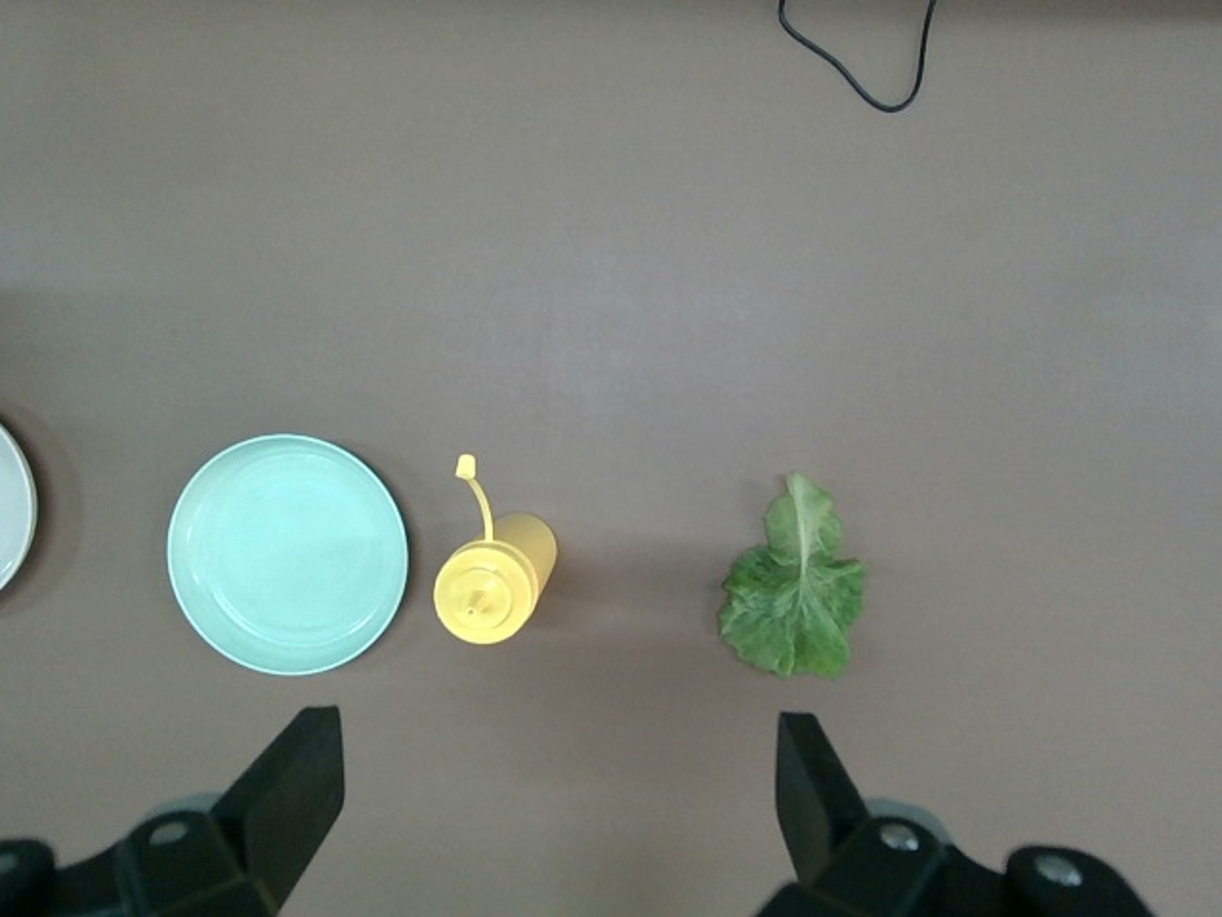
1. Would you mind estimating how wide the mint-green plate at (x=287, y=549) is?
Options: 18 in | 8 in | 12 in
8 in
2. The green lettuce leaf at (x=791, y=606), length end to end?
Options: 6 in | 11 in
6 in
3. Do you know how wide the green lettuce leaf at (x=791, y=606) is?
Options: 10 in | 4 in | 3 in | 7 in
4 in
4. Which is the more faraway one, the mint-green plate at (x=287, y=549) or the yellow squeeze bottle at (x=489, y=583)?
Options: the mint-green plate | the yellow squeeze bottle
the mint-green plate
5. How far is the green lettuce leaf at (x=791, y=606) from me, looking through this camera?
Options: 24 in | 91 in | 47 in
24 in
